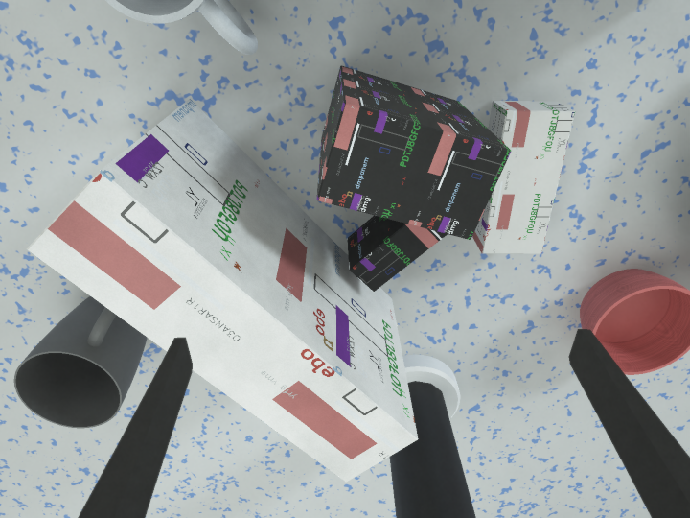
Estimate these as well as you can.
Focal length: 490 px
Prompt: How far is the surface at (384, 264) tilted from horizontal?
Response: 0 deg.

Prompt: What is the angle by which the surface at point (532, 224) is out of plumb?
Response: 90 deg.

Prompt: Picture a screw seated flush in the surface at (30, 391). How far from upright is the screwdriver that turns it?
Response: 89 deg.

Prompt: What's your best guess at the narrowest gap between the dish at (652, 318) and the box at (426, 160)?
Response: 17.9 centimetres.

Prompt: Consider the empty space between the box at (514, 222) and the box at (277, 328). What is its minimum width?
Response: 8.9 centimetres.

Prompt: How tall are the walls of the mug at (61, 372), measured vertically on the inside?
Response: 8.4 centimetres.

